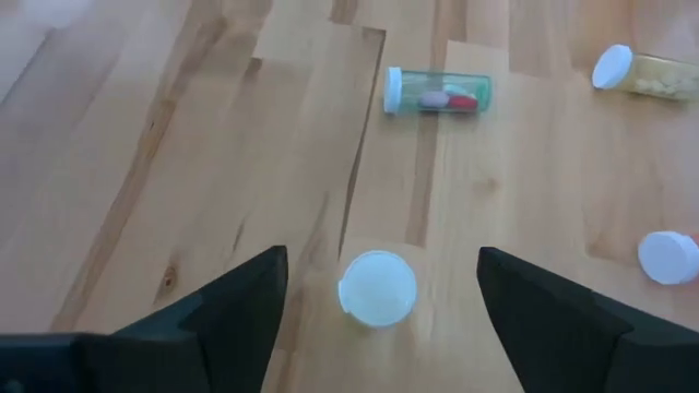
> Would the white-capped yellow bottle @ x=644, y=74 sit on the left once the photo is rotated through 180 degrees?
yes
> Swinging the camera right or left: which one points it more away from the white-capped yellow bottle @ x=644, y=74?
left
